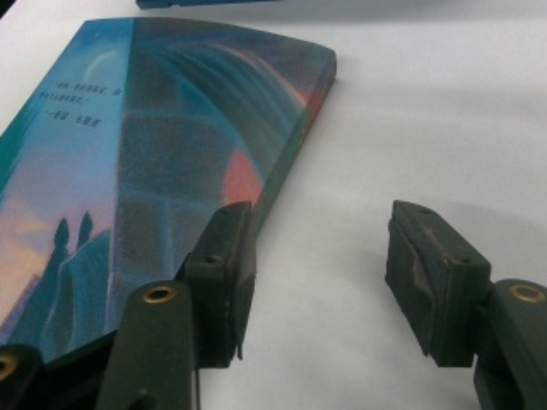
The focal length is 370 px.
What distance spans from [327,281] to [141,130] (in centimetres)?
10.1

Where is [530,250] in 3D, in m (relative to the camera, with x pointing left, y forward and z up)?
(-0.077, 0.108, -0.014)

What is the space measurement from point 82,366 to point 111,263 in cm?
7.9

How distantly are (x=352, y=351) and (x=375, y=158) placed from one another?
2.85 inches

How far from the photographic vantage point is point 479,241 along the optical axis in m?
0.12

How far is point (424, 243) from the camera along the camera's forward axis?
79 mm

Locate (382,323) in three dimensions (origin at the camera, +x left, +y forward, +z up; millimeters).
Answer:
(-35, 116, -38)

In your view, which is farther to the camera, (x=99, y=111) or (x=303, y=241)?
(x=99, y=111)

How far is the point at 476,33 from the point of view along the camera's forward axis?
0.15 meters

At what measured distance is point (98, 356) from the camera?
65 mm

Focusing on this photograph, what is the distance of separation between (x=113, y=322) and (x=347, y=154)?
0.11 meters

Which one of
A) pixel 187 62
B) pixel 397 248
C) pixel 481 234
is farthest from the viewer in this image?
pixel 187 62

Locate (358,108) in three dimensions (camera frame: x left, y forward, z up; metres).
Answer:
(-0.037, 0.159, 0.042)

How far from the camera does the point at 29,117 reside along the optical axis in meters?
0.20

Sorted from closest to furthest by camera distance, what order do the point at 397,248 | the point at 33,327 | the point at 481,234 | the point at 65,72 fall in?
the point at 397,248 → the point at 481,234 → the point at 33,327 → the point at 65,72

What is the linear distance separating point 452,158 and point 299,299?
0.07 m

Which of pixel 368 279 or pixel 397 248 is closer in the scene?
pixel 397 248

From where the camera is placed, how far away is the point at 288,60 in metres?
0.16

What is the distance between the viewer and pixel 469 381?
0.329 feet

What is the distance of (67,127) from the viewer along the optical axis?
0.602 feet

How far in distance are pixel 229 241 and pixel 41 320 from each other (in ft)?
0.33

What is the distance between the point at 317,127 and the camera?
0.16 m
